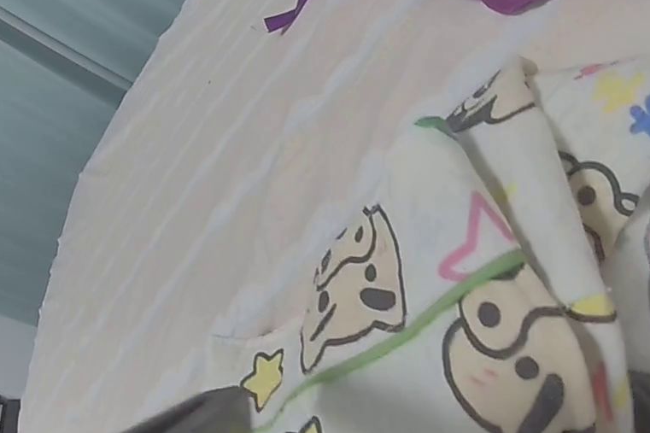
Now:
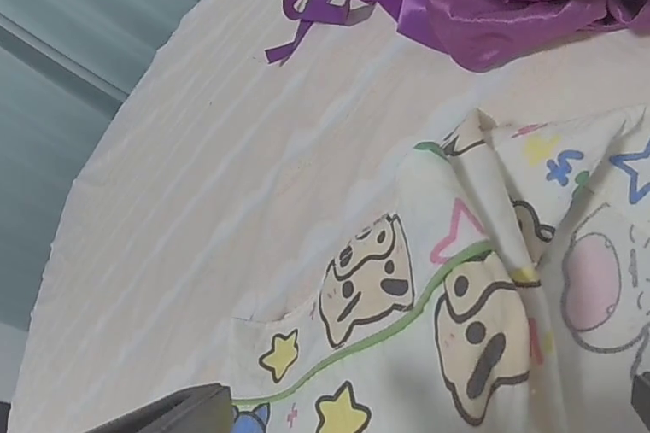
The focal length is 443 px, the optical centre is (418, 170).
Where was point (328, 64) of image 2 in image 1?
[333, 26]
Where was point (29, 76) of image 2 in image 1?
[33, 70]
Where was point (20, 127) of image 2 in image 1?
[25, 123]
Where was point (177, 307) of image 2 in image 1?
[173, 303]
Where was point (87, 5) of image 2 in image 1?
out of view
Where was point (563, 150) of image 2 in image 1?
out of view
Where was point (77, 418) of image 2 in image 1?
[78, 421]
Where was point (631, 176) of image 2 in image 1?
out of view
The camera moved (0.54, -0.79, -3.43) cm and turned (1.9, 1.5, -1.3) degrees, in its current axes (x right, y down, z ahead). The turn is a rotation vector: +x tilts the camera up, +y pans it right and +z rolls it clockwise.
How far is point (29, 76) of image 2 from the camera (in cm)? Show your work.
Same point in image 1: (33, 70)
Lens distortion: too large to triangulate
Depth ~ 121.2 cm
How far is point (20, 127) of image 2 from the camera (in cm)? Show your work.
Same point in image 1: (25, 123)
Lens distortion: too large to triangulate
Depth ~ 128.8 cm
